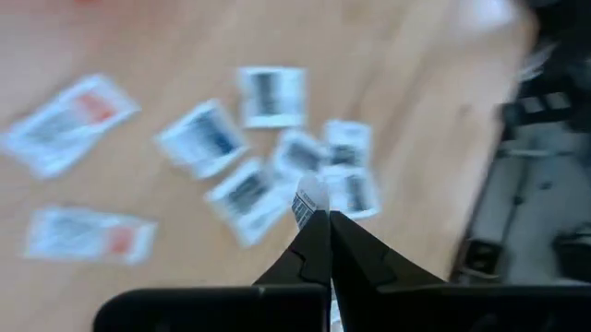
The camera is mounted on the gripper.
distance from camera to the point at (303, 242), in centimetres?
7.8 cm

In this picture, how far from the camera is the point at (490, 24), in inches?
16.8 in

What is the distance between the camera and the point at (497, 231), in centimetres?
194.2 cm

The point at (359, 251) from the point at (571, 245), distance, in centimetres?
322.6 cm

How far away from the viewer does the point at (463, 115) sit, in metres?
0.388 m

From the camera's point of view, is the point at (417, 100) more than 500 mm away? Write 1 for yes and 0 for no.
0

